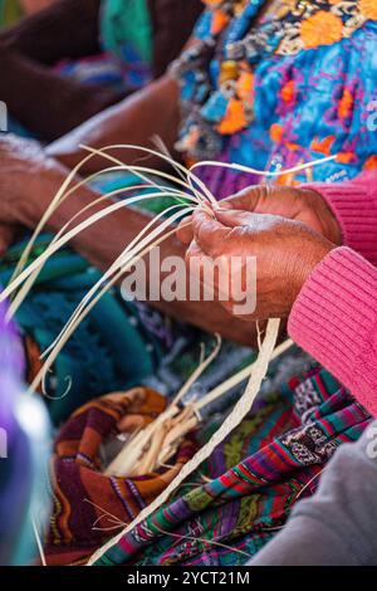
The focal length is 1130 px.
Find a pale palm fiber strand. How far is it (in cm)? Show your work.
Location: (216, 436)
Edges: (91, 565), (279, 321)
Apparent span = √((279 - 91)² + (565 - 321)²) = 308 px
Actual span ≈ 27.0 cm
Depth = focal length · actual span / apparent span = 1130 · 27.0 / 308 = 99.1 cm
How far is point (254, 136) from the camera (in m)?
1.268
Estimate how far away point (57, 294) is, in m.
1.250
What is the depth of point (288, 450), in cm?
98.3
